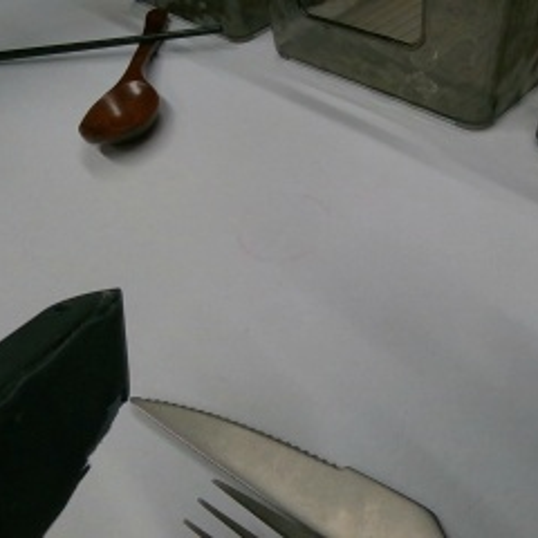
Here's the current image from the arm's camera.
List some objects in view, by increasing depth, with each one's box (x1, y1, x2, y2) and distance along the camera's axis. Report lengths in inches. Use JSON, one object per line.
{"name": "silver serrated knife", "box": [130, 397, 444, 538], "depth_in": 5.1}
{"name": "brown wooden spoon", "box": [78, 9, 168, 143], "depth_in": 9.9}

